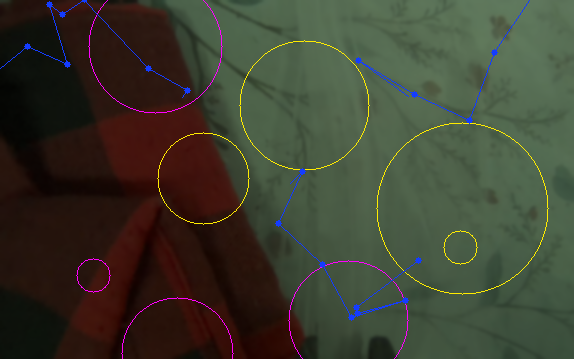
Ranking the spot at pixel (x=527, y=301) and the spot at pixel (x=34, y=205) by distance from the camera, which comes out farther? the spot at pixel (x=527, y=301)
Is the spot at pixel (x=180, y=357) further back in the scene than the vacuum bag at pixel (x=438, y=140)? no
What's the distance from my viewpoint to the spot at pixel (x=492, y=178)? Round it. 6 inches
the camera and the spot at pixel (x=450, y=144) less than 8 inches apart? yes
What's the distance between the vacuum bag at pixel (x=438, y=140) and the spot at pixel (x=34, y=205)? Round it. 6 inches
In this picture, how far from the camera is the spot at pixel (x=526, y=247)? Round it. 6 inches
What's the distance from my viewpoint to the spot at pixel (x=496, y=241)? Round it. 6 inches
